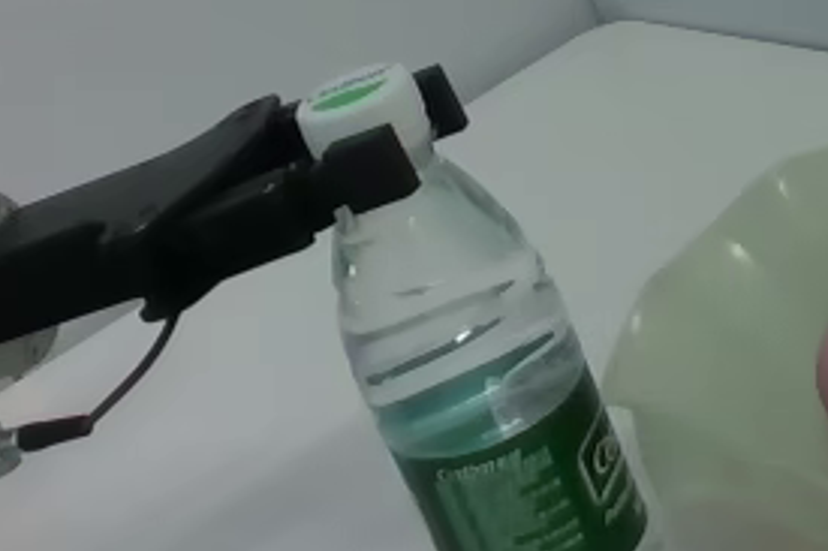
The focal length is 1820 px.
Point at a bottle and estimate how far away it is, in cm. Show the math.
Location: (471, 365)
Opposite edges: (378, 420), (570, 327)
Span in the image = √((570 - 378)² + (420 - 327)²) = 213 px
True span ≈ 5.8 cm
Depth = focal length · true span / span in the image = 1820 · 5.8 / 213 = 49.6 cm
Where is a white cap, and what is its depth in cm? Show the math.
Location: (362, 100)
Opposite edges: (296, 123), (421, 105)
Span in the image = √((421 - 296)² + (123 - 105)²) = 126 px
True span ≈ 3.3 cm
Depth = focal length · true span / span in the image = 1820 · 3.3 / 126 = 47.7 cm
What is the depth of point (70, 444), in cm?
81.6
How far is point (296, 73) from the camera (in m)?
0.971
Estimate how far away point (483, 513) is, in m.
0.494
